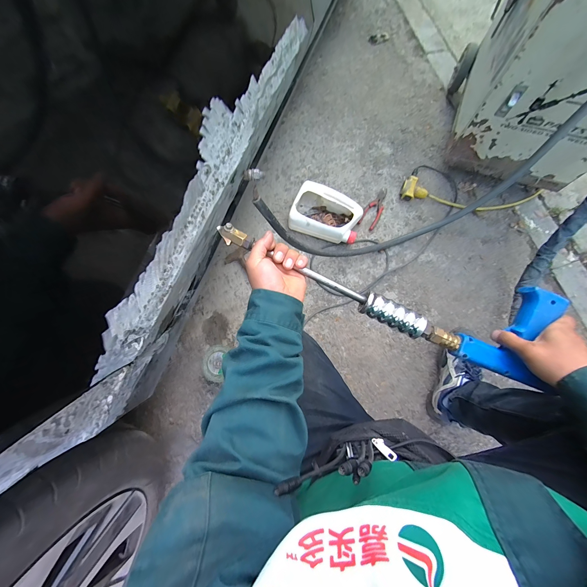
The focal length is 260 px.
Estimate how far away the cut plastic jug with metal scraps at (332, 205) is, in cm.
88.1
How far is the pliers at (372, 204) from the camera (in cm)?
91.9
